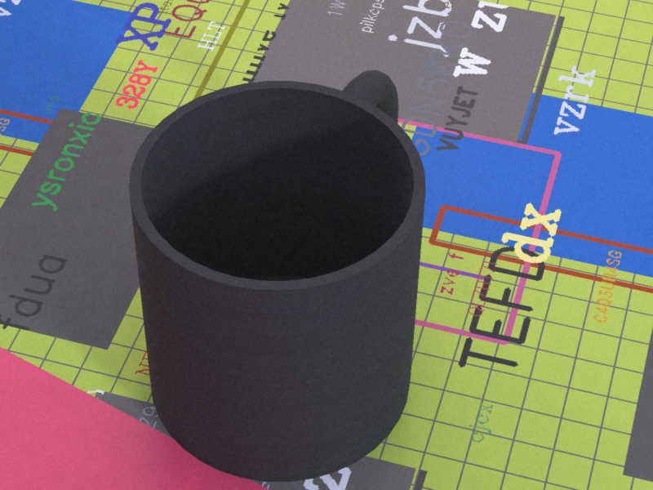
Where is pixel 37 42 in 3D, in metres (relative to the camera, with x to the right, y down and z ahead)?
(-0.103, -0.072, 0.571)

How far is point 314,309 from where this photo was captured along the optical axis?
0.393m

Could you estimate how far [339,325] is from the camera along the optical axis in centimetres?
40.1

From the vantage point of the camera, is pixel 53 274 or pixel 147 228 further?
pixel 53 274

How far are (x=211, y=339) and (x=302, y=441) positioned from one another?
0.046 meters

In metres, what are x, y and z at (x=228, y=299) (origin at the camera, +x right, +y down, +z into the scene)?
(-0.024, 0.013, 0.391)

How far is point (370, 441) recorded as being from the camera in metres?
0.448

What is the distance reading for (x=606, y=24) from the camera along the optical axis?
1.908 ft

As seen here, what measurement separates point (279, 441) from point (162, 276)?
0.061 meters

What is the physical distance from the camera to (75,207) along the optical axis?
516mm

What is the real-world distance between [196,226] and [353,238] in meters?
0.046

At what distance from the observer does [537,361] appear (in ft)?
1.559

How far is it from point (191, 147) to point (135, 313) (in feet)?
0.231

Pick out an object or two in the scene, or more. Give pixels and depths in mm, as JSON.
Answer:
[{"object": "mug", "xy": [280, 220], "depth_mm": 473}]

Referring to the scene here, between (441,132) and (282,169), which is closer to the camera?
(282,169)

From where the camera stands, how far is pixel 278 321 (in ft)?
1.294

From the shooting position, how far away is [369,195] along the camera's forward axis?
0.451 metres

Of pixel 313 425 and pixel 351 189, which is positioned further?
pixel 351 189
